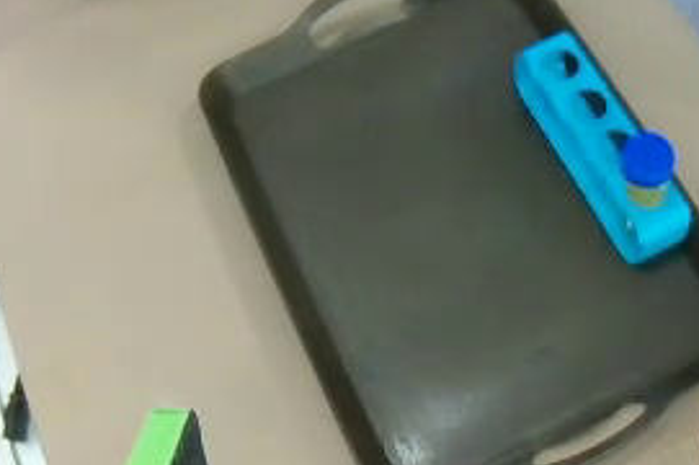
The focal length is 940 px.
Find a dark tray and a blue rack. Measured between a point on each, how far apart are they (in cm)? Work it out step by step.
Dark tray: at (478, 326), depth: about 64.3 cm
Blue rack: at (586, 125), depth: about 64.3 cm
Gap in the image plane: about 15.8 cm
Depth gap = 64.3 - 64.3 = 0.0 cm
Distance = sqrt(gap in the image plane^2 + depth gap^2) = sqrt(15.8^2 + 0.0^2) = 15.8 cm
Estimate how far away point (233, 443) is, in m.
0.62
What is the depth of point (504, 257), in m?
0.67
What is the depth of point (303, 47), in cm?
75.1
